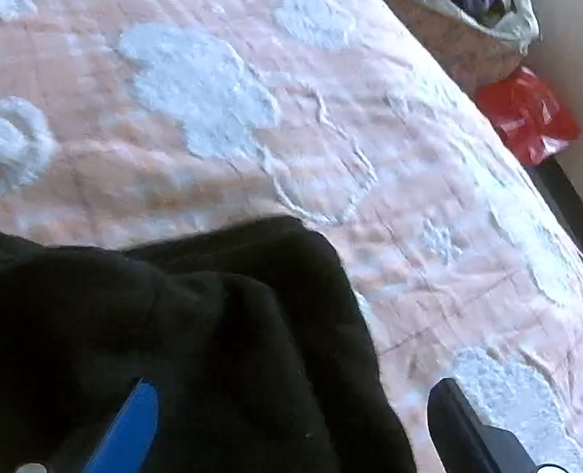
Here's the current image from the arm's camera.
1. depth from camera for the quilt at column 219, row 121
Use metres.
about 0.258 meters
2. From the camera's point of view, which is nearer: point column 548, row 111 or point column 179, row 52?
point column 179, row 52
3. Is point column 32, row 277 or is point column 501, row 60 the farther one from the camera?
point column 501, row 60
